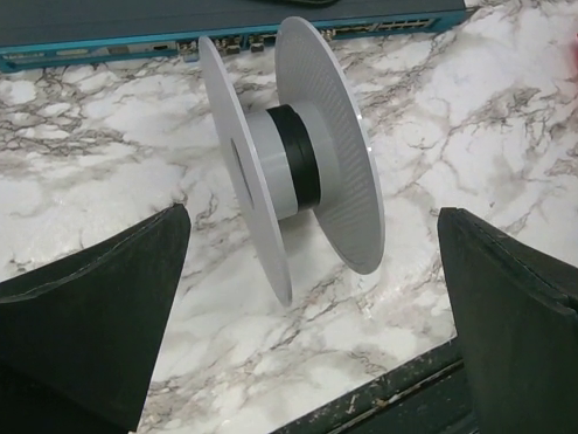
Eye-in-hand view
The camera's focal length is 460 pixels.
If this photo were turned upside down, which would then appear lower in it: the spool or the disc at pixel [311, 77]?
the disc
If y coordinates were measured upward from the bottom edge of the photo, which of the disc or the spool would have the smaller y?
the spool
